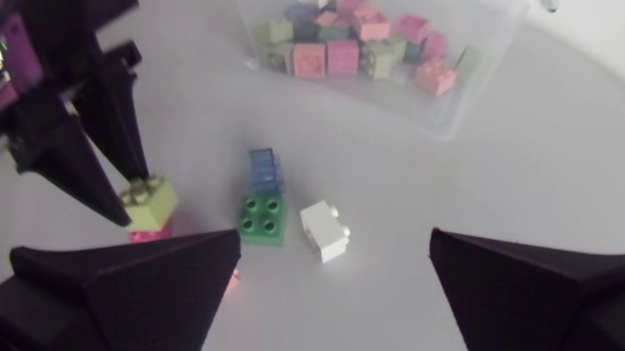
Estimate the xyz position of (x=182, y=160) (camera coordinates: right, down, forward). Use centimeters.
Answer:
(-12.5, -1.3, 27.6)

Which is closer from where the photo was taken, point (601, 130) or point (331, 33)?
point (331, 33)

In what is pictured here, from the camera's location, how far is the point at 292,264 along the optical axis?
0.725 feet

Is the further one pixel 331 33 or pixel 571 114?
pixel 571 114

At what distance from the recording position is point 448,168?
256 millimetres

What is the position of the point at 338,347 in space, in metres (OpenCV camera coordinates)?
(0.015, 0.118, 0.187)

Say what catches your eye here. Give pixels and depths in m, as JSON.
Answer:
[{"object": "small white brick", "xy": [328, 231], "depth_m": 0.203}]

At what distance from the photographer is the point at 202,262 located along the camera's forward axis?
0.079 meters

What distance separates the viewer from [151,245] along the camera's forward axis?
6.6 centimetres

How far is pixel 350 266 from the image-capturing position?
0.714ft

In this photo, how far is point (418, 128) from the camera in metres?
0.281

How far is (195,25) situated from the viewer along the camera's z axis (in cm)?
41.2

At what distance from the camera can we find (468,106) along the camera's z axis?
222 millimetres

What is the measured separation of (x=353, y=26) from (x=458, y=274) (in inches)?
7.99

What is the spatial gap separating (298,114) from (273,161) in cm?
8.3

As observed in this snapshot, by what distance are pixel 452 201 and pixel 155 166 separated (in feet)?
0.901

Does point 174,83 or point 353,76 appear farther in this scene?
point 174,83

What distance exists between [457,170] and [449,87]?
7.8cm
